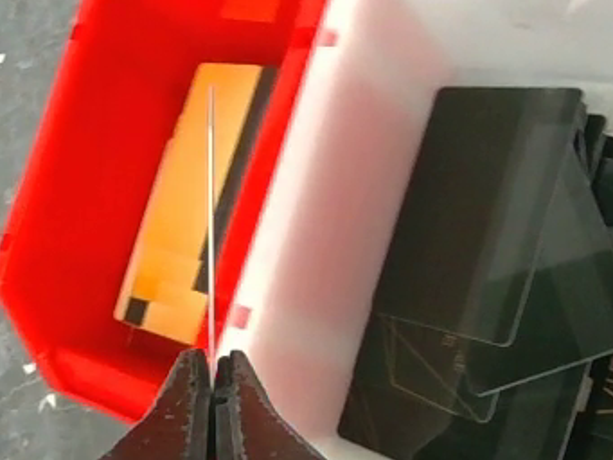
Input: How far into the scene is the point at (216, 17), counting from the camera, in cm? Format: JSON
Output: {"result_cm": 30.8}
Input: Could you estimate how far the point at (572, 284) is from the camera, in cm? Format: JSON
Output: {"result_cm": 24.1}
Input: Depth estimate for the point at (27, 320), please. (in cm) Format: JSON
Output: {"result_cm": 30.4}
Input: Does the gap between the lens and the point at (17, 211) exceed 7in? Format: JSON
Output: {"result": true}
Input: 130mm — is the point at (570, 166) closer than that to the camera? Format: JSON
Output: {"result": false}
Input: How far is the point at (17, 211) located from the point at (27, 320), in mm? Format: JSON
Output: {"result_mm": 45}
